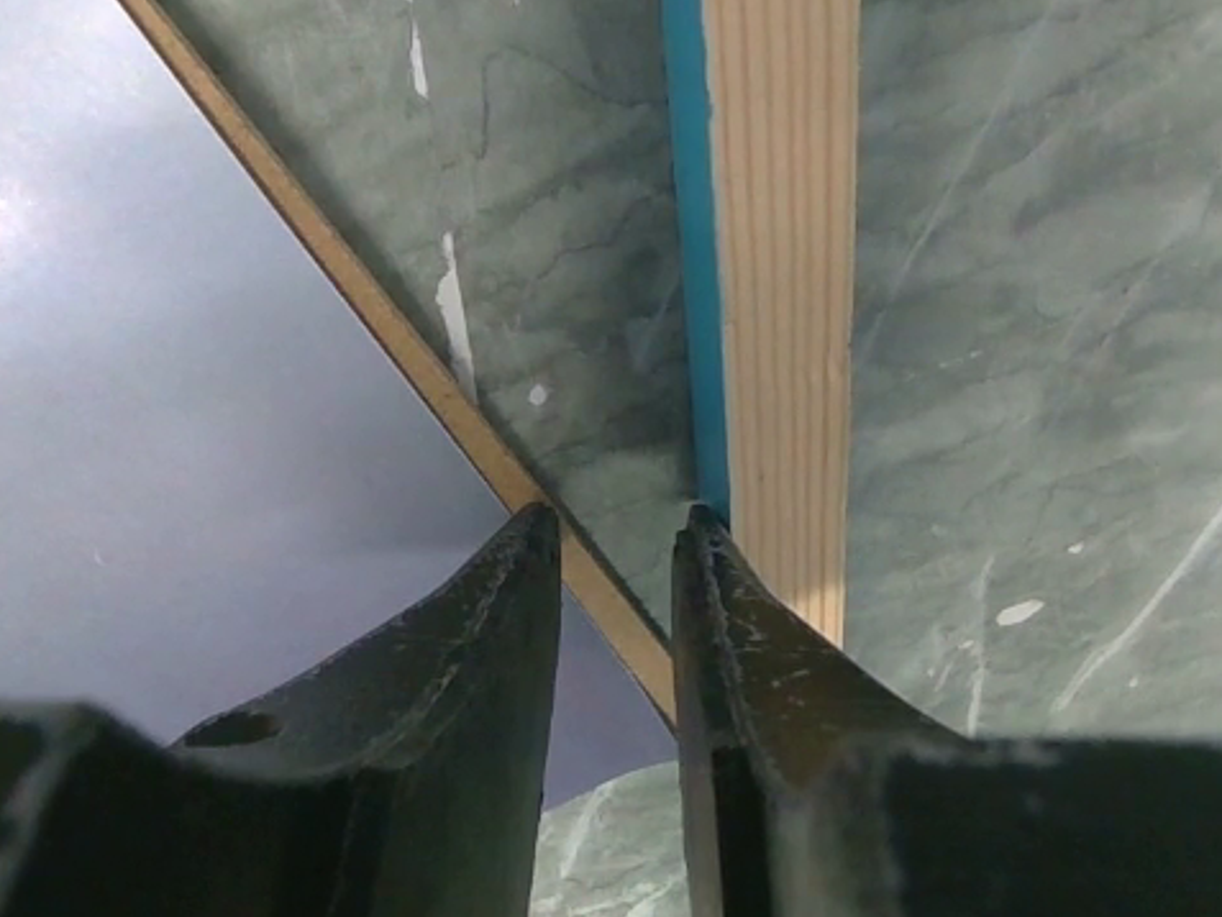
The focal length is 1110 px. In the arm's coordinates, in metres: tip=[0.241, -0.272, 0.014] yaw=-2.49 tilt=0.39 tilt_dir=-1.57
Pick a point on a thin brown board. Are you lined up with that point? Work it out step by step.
Thin brown board: at (598, 595)
Where the gripper would land: (606, 492)
Error right in the picture ≈ -0.002 m
Error up in the picture ≈ -0.020 m
Picture right, in the arm's axes = (cos(yaw), sin(yaw)) = (cos(-2.49), sin(-2.49)) = (-0.795, -0.606)
Picture up, in the arm's axes = (-sin(yaw), cos(yaw)) = (0.606, -0.795)
Move = error right * picture right + error up * picture up = -0.002 * (-0.795, -0.606) + (-0.020) * (0.606, -0.795) = (-0.011, 0.017) m
Target = tip + move = (0.241, -0.272) + (-0.011, 0.017) = (0.230, -0.255) m
Length of the move = sqrt((-0.011)^2 + 0.017^2) = 0.02025 m
Lined up (within 0.02 m)? 0.02025 >= 0.02, so no
